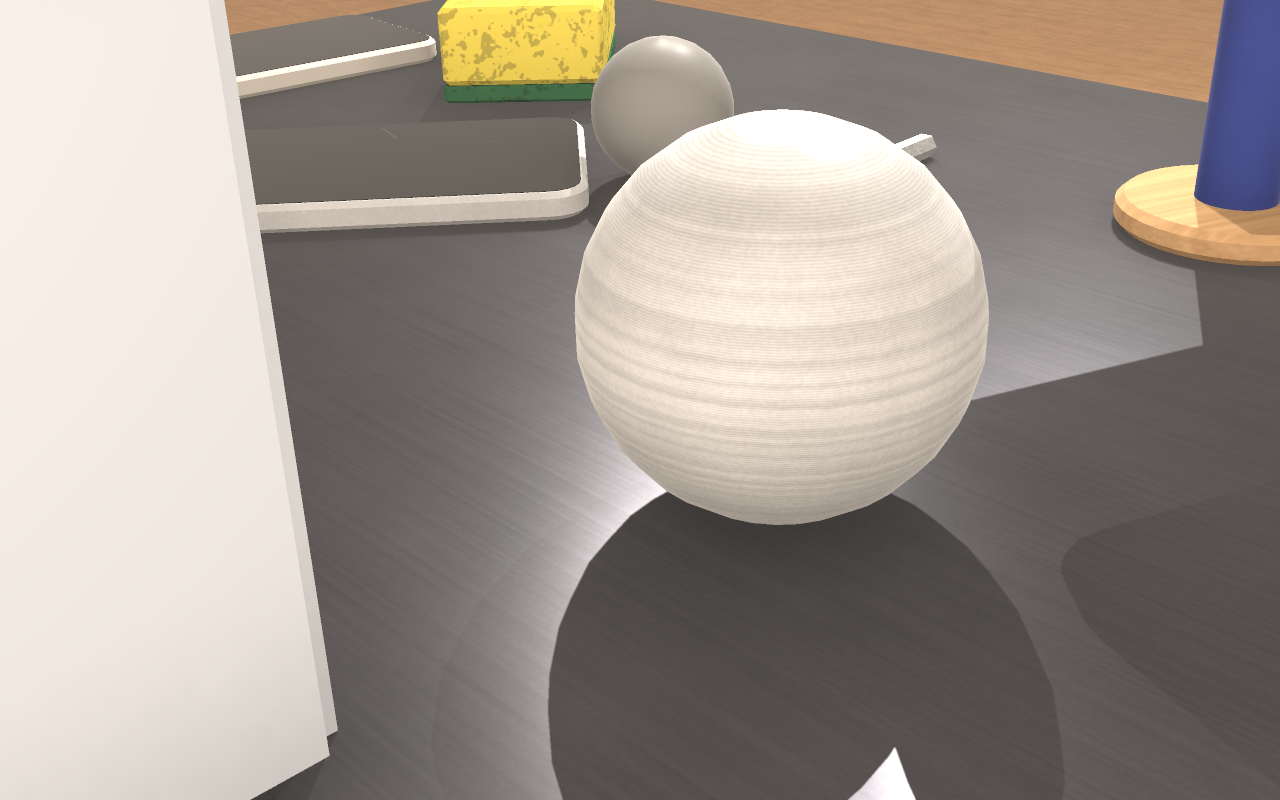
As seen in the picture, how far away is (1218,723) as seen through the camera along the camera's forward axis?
200mm

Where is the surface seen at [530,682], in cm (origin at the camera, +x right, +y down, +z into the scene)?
(-1.6, 4.2, 21.2)

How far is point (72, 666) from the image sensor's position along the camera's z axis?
0.158 m

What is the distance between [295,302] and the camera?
0.345m

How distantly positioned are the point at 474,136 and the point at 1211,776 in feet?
1.008

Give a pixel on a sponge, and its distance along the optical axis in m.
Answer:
(524, 49), 0.494 m

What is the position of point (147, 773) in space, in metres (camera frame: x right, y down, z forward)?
(-0.058, 0.044, 0.169)

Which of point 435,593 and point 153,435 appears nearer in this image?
point 153,435

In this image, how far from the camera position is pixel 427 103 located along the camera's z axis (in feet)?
1.656

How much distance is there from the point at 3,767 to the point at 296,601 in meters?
0.037

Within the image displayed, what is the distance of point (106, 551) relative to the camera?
15.6 centimetres

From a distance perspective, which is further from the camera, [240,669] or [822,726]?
[822,726]

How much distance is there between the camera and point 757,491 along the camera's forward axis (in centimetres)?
22.3

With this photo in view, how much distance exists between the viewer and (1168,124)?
1.501ft

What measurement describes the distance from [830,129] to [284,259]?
191 mm

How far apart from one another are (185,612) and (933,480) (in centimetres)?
14.4

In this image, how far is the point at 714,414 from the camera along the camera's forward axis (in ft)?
0.704

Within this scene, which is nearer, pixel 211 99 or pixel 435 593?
pixel 211 99
